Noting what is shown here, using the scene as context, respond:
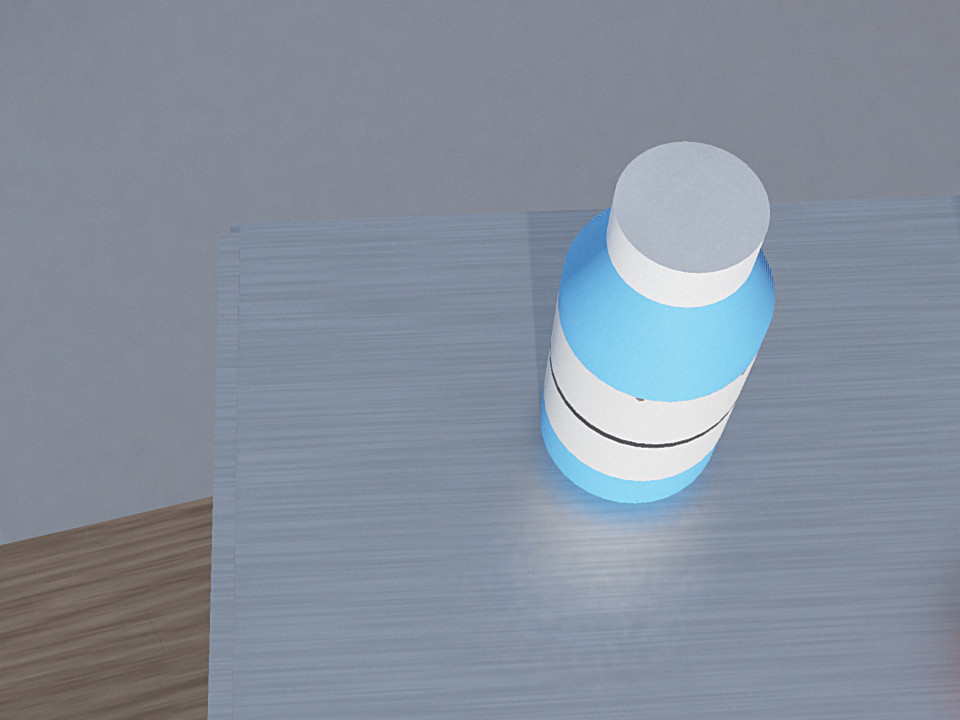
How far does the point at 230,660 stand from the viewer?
1.067 ft

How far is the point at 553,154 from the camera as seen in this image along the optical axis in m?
1.728

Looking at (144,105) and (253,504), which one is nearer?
(253,504)

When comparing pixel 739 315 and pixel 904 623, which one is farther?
pixel 904 623

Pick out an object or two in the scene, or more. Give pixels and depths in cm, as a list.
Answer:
- bottle (658, 323): 27.7 cm

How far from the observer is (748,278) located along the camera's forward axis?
279mm

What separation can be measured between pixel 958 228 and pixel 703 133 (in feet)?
4.572

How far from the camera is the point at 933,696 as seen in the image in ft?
1.071

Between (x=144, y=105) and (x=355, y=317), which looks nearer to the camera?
(x=355, y=317)

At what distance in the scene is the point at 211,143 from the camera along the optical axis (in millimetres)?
1722

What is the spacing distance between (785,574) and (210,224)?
4.605 ft

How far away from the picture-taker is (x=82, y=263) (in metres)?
1.640

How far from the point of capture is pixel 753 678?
1.074ft

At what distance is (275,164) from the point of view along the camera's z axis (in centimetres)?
171.0

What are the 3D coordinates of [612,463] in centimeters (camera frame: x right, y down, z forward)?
(3.1, 2.4, 32.7)

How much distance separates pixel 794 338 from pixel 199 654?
1.391 feet

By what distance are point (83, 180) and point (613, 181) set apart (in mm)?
643

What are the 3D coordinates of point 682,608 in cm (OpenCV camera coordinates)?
(4.8, 5.9, 33.4)
